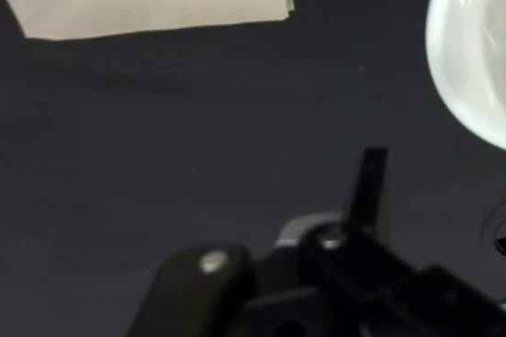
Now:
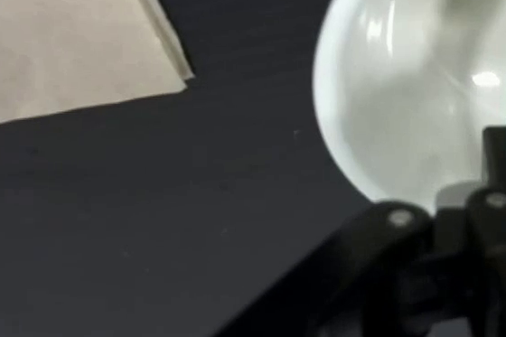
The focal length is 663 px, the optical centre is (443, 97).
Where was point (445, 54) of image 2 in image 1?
[501, 6]
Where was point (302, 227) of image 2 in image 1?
[347, 155]
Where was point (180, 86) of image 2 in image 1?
[284, 15]
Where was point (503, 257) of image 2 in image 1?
on the gripper
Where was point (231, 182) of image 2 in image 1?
[299, 107]
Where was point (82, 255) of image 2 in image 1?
[158, 163]
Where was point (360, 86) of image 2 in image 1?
[454, 11]
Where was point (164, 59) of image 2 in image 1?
out of view
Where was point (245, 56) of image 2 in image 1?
out of view
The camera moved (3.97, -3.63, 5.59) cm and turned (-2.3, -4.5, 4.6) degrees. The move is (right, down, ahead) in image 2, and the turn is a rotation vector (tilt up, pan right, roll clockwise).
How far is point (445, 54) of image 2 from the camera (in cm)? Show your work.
In image 1: (501, 6)
Lens distortion: small
Without the rotation = (501, 6) rotated by (2.3, 4.5, -4.6) degrees = (546, -29)
Parallax in x = 546 - 445 = 101 px
Pixels from centre = 546 - 443 = 103 px
Depth = (focal length · move right - pixels from centre · move ahead) / parallax = (663 · 3.97 - 103 · 5.59) / 101 = (2632.11 - 575.77) / 101 = 2056.34 / 101 = 20.4 cm
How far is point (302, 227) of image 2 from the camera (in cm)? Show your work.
In image 1: (347, 155)
Lens distortion: small
Without the rotation = (347, 155) rotated by (2.3, 4.5, -4.6) degrees = (404, 133)
Parallax in x = 404 - 302 = 102 px
Pixels from centre = 404 - 443 = -39 px
Depth = (focal length · move right - pixels from centre · move ahead) / parallax = (663 · 3.97 - (-39) · 5.59) / 102 = (2632.11 - (-218.01)) / 102 = 2850.12 / 102 = 27.9 cm
